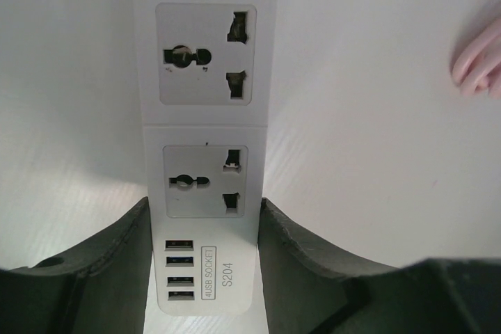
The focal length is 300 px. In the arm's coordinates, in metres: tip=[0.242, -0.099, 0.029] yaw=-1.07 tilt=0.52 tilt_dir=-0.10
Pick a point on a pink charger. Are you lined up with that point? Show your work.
Pink charger: pixel (477, 71)
Where the gripper would land: (206, 203)
Gap right in the picture ≈ 0.170 m
Gap up in the picture ≈ 0.055 m
Picture right, in the arm's axes = (cos(yaw), sin(yaw)) = (cos(-1.07), sin(-1.07)) = (0.480, -0.877)
Picture up, in the arm's axes = (-sin(yaw), cos(yaw)) = (0.877, 0.480)
Move = gap right × picture right + gap up × picture up = 0.170 × (0.480, -0.877) + 0.055 × (0.877, 0.480) = (0.130, -0.123) m
Goal = tip + move = (0.242, -0.099) + (0.130, -0.123) = (0.372, -0.222) m
Distance to move = √(0.130² + (-0.123)²) = 0.179 m
Lined up (within 0.02 m)? 0.179 ≥ 0.02, so no
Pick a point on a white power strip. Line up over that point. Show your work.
White power strip: pixel (204, 40)
Where the gripper would land: (206, 203)
Gap right in the picture ≈ -0.004 m
Gap up in the picture ≈ 0.076 m
Picture right, in the arm's axes = (cos(yaw), sin(yaw)) = (cos(-1.07), sin(-1.07)) = (0.480, -0.877)
Picture up, in the arm's axes = (-sin(yaw), cos(yaw)) = (0.877, 0.480)
Move = gap right × picture right + gap up × picture up = -0.004 × (0.480, -0.877) + 0.076 × (0.877, 0.480) = (0.065, 0.040) m
Goal = tip + move = (0.242, -0.099) + (0.065, 0.040) = (0.307, -0.059) m
Distance to move = √(0.065² + 0.040²) = 0.076 m
Already lined up (within 0.02 m)? 0.076 ≥ 0.02, so no
